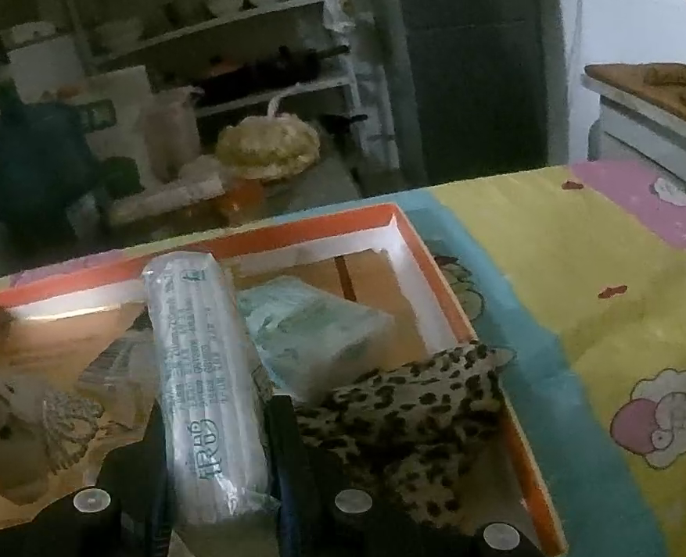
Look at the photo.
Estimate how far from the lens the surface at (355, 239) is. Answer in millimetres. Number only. 305
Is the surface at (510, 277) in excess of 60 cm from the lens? no
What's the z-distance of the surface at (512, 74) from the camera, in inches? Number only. 69.3
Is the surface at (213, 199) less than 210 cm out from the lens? yes
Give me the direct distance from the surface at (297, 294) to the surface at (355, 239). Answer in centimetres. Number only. 8.9
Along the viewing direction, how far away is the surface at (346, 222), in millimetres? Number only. 301
